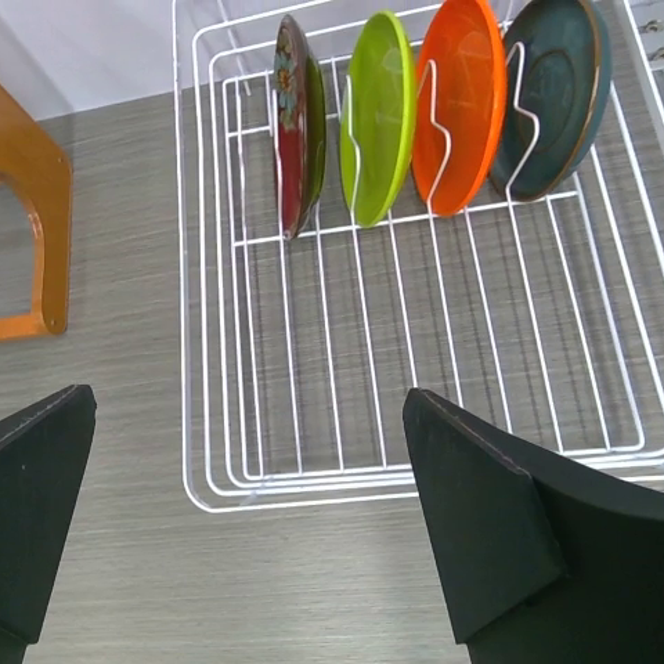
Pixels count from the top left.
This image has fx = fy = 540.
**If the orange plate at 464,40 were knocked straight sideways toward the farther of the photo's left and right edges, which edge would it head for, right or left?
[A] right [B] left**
[B]

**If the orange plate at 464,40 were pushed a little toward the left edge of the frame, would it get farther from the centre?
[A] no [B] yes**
[A]

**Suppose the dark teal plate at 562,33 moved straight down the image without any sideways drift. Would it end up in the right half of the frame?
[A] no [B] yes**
[B]

